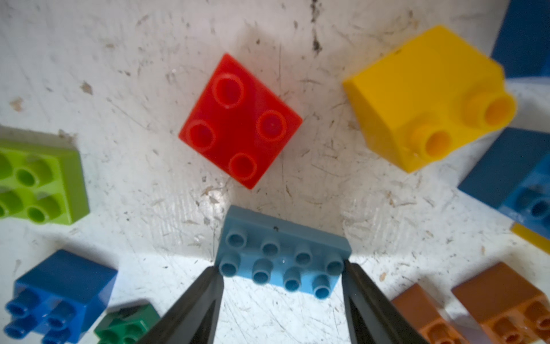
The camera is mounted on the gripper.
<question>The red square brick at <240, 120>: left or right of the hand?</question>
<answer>left</answer>
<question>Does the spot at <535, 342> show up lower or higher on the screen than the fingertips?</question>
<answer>lower</answer>
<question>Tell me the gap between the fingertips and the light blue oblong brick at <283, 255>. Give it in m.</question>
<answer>0.012</answer>
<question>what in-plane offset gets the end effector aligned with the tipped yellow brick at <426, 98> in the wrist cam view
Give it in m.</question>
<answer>right 0.044 and up 0.079</answer>
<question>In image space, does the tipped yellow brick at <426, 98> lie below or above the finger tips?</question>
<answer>above</answer>
